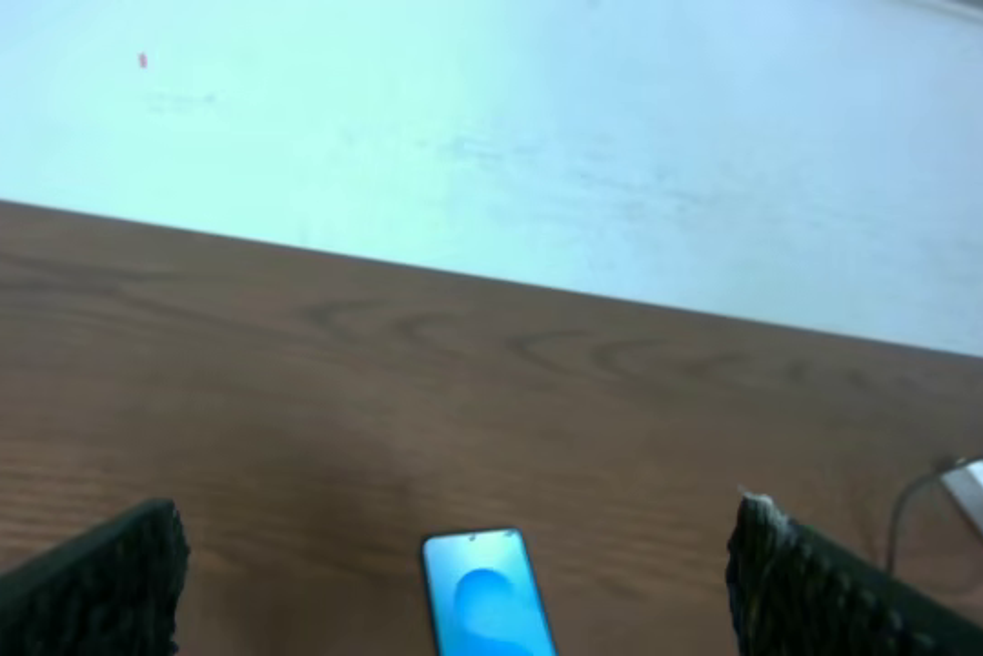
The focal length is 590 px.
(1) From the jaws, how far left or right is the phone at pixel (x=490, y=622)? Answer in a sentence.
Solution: The TCP must translate sideways to align with the phone at pixel (x=490, y=622), by 0.6 inches right.
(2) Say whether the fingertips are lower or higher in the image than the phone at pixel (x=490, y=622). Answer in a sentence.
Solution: The fingertips are higher in the image.
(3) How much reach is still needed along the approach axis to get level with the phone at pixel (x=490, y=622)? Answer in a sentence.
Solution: Along the tool axis, the phone at pixel (x=490, y=622) sits beyond the tool tip by 7.4 inches.
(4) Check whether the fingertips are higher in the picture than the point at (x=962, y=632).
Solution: Yes.
